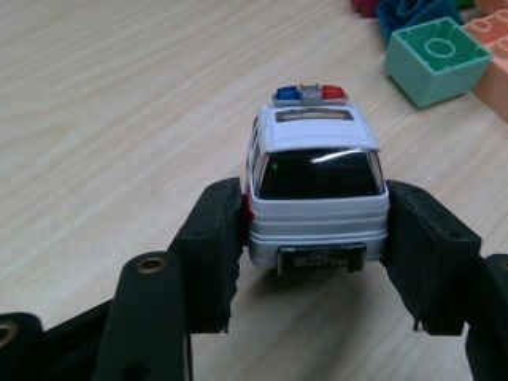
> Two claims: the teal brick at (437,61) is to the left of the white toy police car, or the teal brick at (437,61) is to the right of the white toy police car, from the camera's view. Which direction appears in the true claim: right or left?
right
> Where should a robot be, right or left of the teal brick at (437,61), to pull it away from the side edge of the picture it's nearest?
left
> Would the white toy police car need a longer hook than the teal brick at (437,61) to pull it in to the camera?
no
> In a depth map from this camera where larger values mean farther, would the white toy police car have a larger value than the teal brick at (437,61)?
no
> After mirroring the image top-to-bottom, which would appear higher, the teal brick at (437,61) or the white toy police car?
the white toy police car
